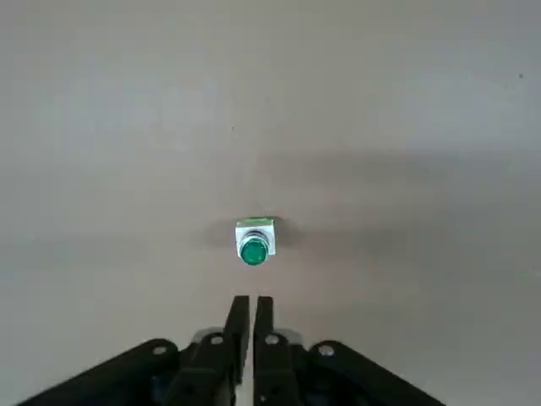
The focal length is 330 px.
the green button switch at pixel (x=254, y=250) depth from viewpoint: 11 in
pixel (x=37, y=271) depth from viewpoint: 14 in
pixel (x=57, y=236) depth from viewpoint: 14 in
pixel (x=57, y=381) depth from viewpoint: 15 in
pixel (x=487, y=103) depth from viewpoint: 13 in
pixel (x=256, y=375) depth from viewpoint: 3 in
